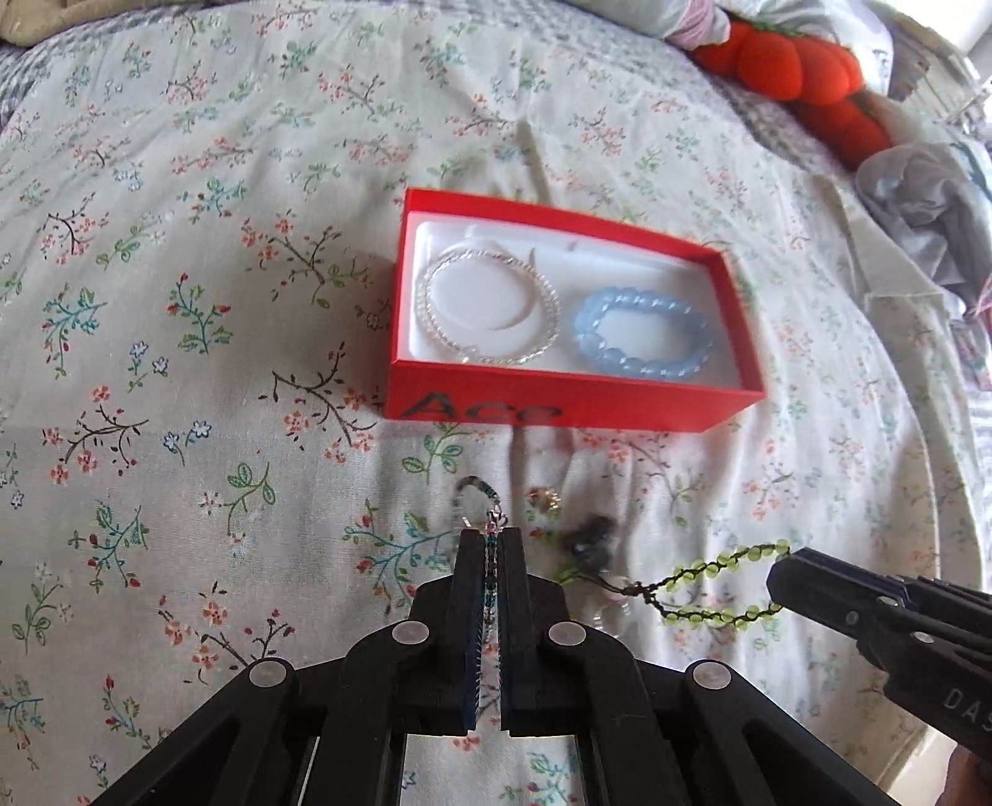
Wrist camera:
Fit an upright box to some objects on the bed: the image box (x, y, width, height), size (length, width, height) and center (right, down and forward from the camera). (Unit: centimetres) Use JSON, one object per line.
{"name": "red box", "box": [386, 189, 379, 243], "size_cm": [18.3, 10.1, 5.0], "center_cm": [4.2, -4.1, 21.9]}

